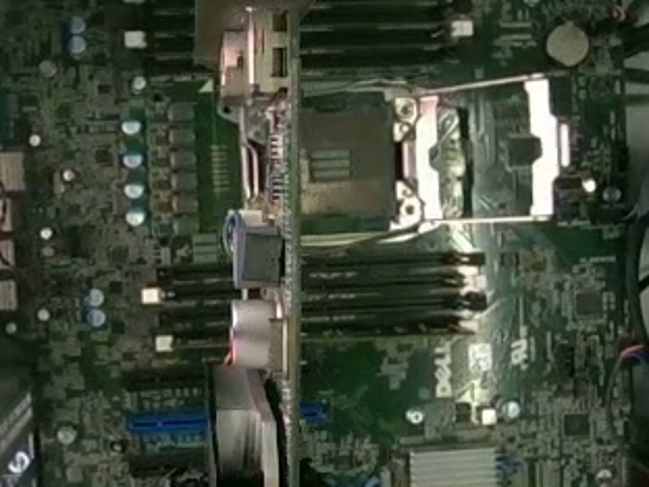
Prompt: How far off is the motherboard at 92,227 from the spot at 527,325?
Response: 21.1cm

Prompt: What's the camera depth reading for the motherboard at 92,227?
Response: I'd estimate 36.9cm.

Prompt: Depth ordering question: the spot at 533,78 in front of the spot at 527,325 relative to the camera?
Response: yes

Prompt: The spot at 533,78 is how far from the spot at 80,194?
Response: About 20.4cm apart.

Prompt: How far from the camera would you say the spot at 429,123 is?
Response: 38.4cm, roughly.

